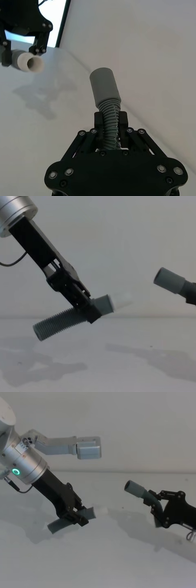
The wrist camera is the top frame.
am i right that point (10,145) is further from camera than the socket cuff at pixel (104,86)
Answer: Yes.
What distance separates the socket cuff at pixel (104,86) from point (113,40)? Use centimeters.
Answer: 51.0cm.
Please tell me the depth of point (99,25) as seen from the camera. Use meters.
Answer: 0.700m.
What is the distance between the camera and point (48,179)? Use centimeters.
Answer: 10.6cm.
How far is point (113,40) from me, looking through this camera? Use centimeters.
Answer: 63.8cm.
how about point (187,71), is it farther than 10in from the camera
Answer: Yes.
